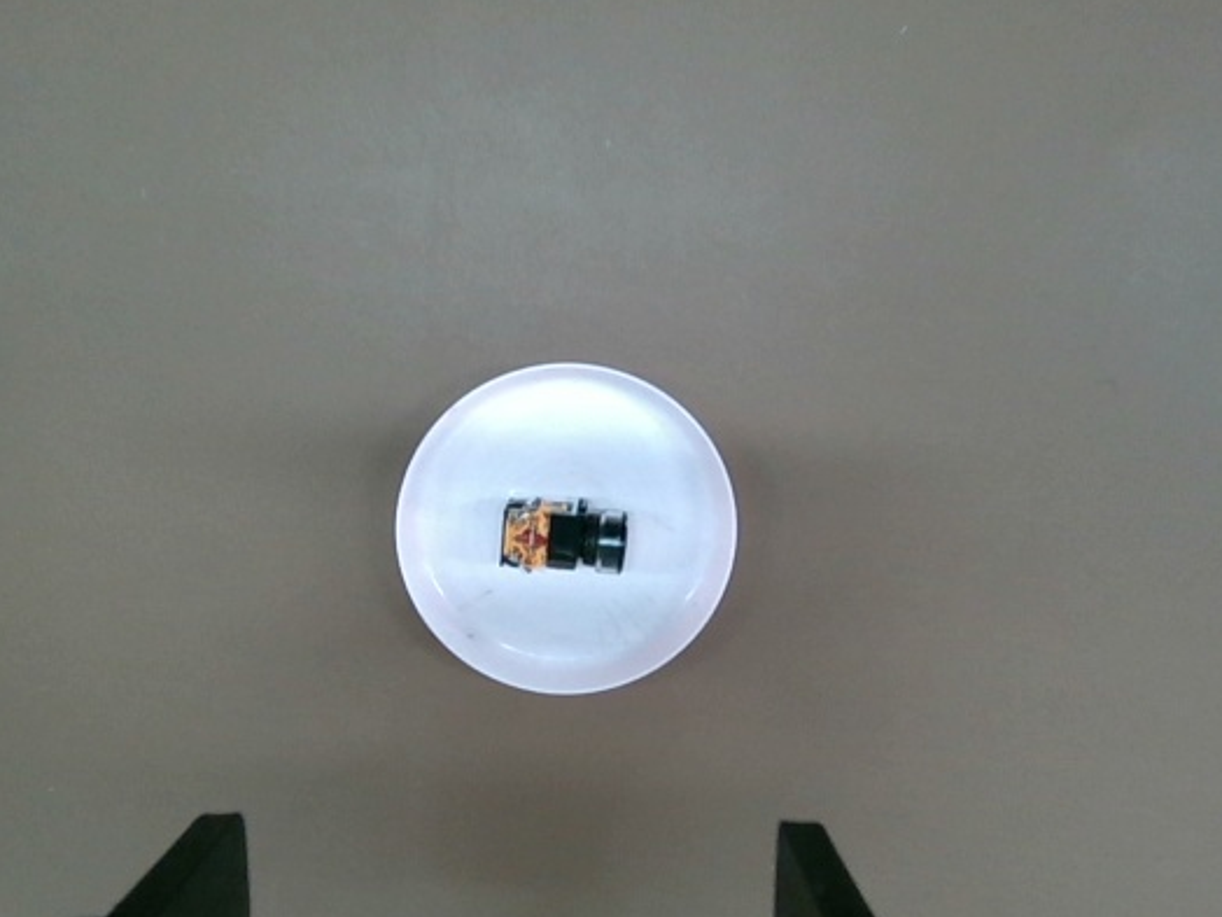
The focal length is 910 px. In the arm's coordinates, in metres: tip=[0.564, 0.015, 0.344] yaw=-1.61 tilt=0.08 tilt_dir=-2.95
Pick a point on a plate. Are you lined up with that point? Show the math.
Plate: pixel (556, 430)
Going straight down, the gripper lands at: (540, 505)
Offset right in the image ≈ 0.009 m
Offset up in the image ≈ 0.038 m
Image right, in the arm's axes = (cos(yaw), sin(yaw)) = (cos(-1.61), sin(-1.61)) = (-0.039, -0.999)
Image up, in the arm's axes = (-sin(yaw), cos(yaw)) = (0.999, -0.039)
Move = offset right * image right + offset up * image up = 0.009 * (-0.039, -0.999) + 0.038 * (0.999, -0.039) = (0.038, -0.010) m
New position = tip + move = (0.564, 0.015) + (0.038, -0.010) = (0.602, 0.005) m
Length of the move = sqrt(0.038^2 + (-0.010)^2) = 0.039 m
Lined up (within 0.02 m)? 0.039 >= 0.02, so no
